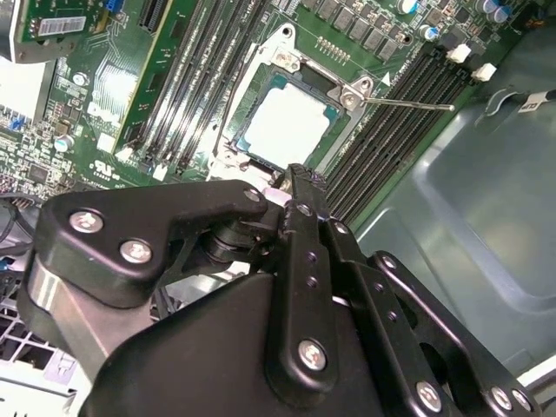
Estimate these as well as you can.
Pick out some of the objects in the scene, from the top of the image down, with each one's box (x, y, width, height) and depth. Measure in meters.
green expansion card: [0, 0, 537, 224], 0.197 m
green expansion card: [17, 0, 88, 42], 0.133 m
black memory slot: [162, 1, 87, 159], 0.188 m
black memory slot: [148, 2, 78, 154], 0.196 m
black memory slot: [140, 2, 65, 136], 0.196 m
blue capacitor: [487, 6, 25, 18], 0.184 m
blue capacitor: [419, 25, 21, 17], 0.187 m
black memory slot: [328, 71, 105, 138], 0.218 m
black memory slot: [333, 72, 123, 141], 0.224 m
blue capacitor: [54, 135, 21, 18], 0.215 m

